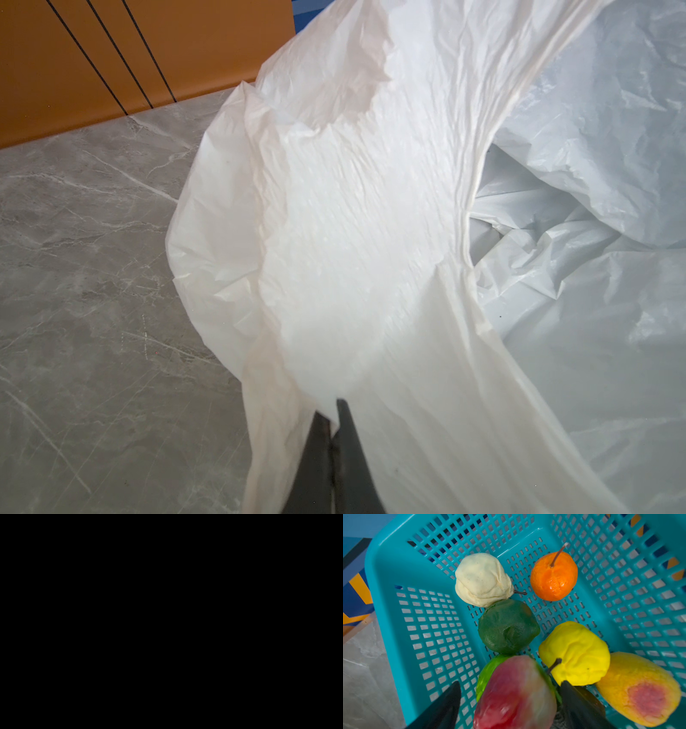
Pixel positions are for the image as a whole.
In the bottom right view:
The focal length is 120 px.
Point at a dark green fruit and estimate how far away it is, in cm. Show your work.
Position in the image: (507, 625)
Edge pixels: (483, 642), (531, 610)
Size in the image = √((531 - 483)² + (642 - 610)²) = 58 px
Actual size ≈ 7.0 cm
Depth = focal length · actual size / size in the image = 120 · 7.0 / 58 = 14.5 cm
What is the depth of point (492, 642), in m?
0.142
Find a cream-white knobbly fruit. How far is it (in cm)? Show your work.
Position in the image: (482, 579)
Edge pixels: (455, 590), (503, 570)
Size in the image = √((503 - 455)² + (590 - 570)²) = 52 px
Actual size ≈ 7.0 cm
Depth = focal length · actual size / size in the image = 120 · 7.0 / 52 = 16.2 cm
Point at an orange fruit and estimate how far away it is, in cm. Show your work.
Position in the image: (553, 577)
Edge pixels: (544, 555), (567, 595)
Size in the image = √((567 - 544)² + (595 - 555)²) = 46 px
Actual size ≈ 5.7 cm
Depth = focal length · actual size / size in the image = 120 · 5.7 / 46 = 14.9 cm
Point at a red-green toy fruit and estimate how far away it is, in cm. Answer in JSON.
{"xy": [515, 693], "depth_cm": 8.0}
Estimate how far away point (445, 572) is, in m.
0.206
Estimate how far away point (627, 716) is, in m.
0.119
